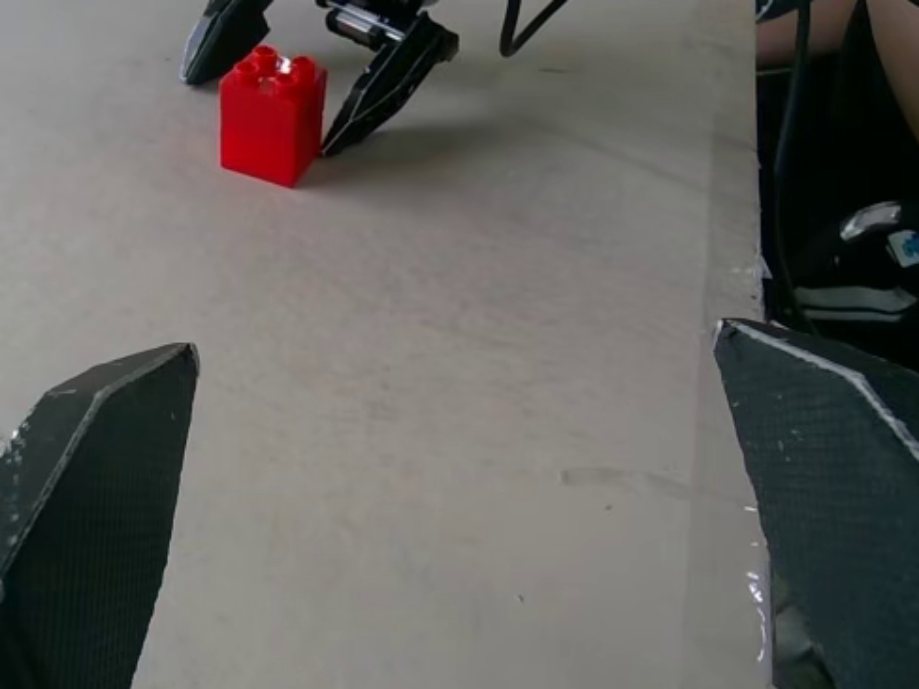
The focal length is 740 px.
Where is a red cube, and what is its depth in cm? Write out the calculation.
Pixel: (270, 95)
Endpoints: (265, 180), (276, 52)
Size in pixels = √((276 - 265)² + (180 - 52)²) = 128 px
Actual size ≈ 4.8 cm
Distance from the camera = focal length · actual size / size in pixels = 740 · 4.8 / 128 = 27.8 cm
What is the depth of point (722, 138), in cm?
36.3
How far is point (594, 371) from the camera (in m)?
0.236
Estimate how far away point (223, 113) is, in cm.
28.0
